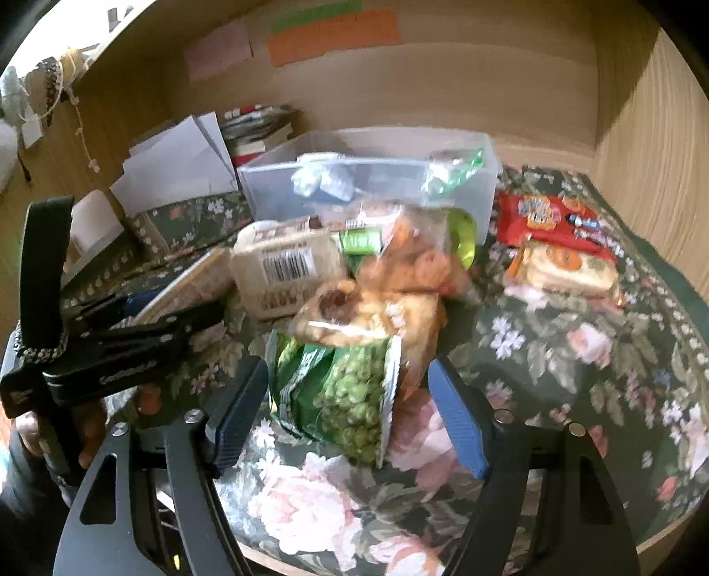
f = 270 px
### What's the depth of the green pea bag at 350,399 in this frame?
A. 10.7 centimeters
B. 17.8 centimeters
A

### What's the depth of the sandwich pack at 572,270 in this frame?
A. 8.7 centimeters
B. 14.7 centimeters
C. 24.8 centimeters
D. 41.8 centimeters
B

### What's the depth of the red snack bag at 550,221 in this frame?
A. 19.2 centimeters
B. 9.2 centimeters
A

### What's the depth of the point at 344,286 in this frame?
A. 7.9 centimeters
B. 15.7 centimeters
B

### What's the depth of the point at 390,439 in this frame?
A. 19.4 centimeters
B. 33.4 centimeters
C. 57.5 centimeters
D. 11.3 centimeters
D

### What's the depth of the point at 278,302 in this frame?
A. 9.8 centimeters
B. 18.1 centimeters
B

